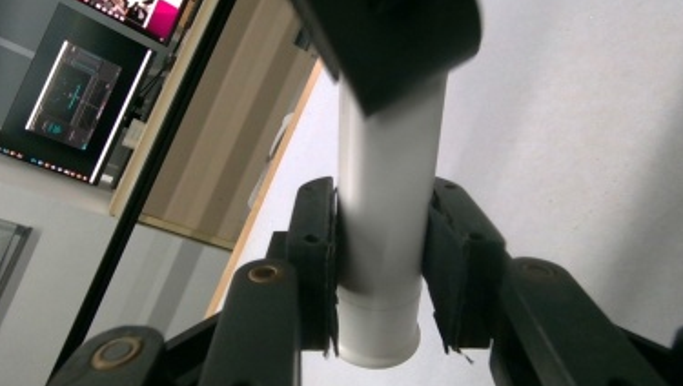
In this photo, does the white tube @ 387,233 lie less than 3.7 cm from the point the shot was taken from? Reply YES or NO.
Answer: NO.
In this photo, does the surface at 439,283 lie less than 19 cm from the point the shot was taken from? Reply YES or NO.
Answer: YES.
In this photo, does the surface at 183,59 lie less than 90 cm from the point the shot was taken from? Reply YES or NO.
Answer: NO.
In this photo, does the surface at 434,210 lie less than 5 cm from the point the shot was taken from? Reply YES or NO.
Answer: NO.
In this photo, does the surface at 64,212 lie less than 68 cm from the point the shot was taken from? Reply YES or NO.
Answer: NO.
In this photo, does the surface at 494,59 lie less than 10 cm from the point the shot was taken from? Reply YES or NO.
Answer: NO.
